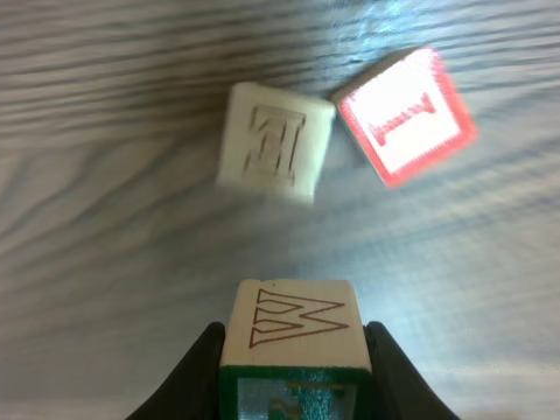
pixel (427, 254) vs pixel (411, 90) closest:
pixel (411, 90)
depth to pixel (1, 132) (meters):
0.15
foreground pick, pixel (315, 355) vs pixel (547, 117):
pixel (315, 355)
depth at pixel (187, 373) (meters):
0.07
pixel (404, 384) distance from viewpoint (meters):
0.06
